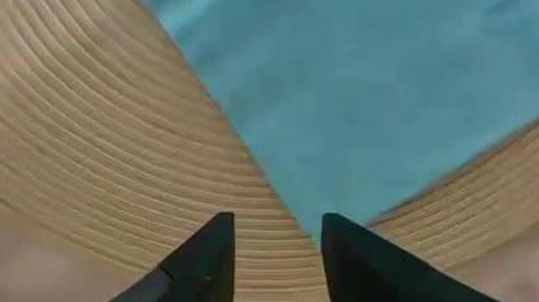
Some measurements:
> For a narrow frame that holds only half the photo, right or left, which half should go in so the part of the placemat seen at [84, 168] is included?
left
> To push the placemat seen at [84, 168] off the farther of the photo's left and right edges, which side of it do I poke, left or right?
left
